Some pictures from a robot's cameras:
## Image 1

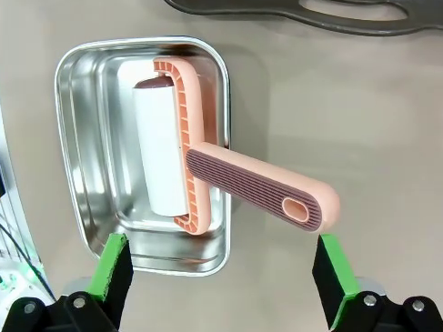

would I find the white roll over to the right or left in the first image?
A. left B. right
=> A
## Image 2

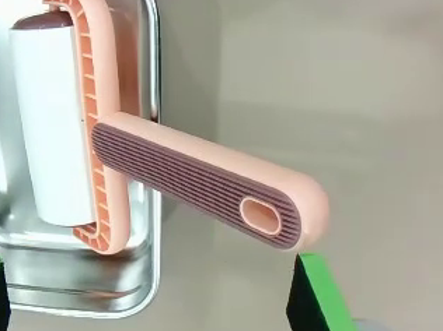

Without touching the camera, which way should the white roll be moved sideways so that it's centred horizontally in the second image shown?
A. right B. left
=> A
